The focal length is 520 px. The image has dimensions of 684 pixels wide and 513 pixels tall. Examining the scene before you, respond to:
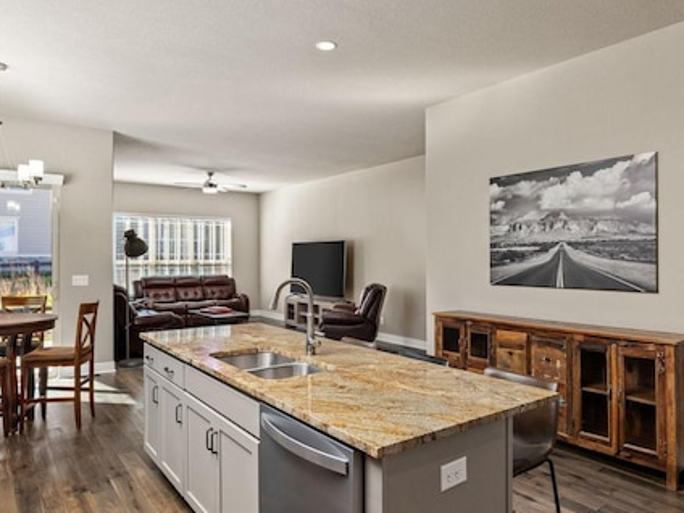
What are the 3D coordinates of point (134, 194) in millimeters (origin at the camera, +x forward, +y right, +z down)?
(9893, -3947, -1165)

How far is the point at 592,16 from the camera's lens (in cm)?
320

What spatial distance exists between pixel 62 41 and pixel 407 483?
11.9ft

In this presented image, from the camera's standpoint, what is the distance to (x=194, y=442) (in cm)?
248

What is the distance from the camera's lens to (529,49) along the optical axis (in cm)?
368

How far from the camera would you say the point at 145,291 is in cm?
915

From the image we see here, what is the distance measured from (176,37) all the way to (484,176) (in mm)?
2635

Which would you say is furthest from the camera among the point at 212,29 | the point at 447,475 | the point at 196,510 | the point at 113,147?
the point at 113,147

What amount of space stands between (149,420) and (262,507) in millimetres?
1652

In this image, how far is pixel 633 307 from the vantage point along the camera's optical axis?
344 cm

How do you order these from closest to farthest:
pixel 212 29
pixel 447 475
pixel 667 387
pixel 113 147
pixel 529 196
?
pixel 447 475 → pixel 667 387 → pixel 212 29 → pixel 529 196 → pixel 113 147

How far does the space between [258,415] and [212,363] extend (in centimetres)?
55

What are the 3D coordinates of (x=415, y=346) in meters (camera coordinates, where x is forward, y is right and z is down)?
(7.44, 1.07, 1.31)

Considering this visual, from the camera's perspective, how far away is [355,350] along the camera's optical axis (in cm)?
273

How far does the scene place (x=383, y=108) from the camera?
5136 mm

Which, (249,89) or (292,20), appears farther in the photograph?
(249,89)

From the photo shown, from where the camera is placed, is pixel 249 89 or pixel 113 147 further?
pixel 113 147

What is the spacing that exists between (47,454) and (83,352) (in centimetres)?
93

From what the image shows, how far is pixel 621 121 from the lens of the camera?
3540 millimetres

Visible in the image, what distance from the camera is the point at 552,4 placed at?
306 centimetres

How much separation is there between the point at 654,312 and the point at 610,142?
1.18m

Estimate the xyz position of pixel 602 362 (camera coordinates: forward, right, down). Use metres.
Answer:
(3.30, 1.68, 0.69)

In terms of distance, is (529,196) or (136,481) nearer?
(136,481)
